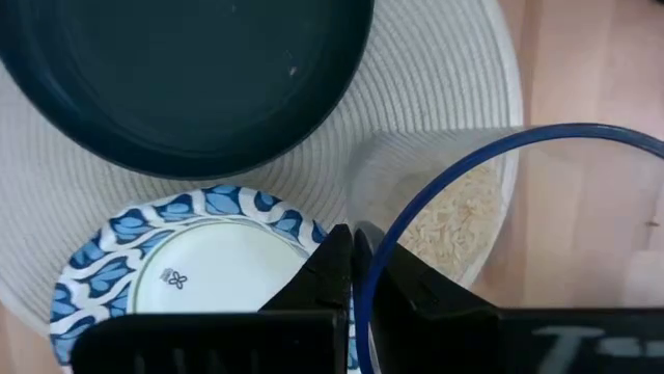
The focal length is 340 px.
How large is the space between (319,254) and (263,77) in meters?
0.147

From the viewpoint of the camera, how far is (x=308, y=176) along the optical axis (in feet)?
0.720

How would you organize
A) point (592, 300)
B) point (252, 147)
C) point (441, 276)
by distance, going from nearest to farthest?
point (441, 276) < point (252, 147) < point (592, 300)

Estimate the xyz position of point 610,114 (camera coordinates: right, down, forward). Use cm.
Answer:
(18.3, -4.8, 22.0)

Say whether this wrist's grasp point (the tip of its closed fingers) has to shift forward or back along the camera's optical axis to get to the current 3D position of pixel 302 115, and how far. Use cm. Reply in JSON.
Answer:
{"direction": "forward", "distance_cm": 8.4}

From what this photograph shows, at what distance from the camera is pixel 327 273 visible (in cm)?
7.3

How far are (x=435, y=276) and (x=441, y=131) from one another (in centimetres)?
16.1

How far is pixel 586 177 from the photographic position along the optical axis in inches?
8.98

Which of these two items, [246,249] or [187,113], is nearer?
[187,113]

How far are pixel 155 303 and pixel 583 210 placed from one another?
30.3 centimetres

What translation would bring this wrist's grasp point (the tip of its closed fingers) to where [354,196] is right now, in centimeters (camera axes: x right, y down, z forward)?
(0.2, -1.3, 10.2)

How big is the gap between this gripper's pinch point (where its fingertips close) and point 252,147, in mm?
112

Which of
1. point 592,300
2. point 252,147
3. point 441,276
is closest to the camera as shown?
point 441,276

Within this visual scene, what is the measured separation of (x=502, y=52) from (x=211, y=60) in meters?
0.179

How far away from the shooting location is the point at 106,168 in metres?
0.213

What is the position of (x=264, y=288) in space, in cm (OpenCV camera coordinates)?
(-4.8, 6.9, 23.0)

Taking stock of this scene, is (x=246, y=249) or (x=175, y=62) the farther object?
(x=246, y=249)

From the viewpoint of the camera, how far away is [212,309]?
23.2cm

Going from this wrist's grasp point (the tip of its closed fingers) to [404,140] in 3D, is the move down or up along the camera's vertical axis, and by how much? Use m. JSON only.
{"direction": "up", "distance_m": 0.047}

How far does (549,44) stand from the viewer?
211 millimetres

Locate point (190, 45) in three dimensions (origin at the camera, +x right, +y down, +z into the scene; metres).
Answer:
(-0.084, -0.083, 0.196)

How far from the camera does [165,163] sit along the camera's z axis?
190mm

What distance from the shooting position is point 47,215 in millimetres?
217

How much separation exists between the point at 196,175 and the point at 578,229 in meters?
0.256

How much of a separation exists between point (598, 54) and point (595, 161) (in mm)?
69

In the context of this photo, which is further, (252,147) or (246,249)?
(246,249)

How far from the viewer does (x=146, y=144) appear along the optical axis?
195mm
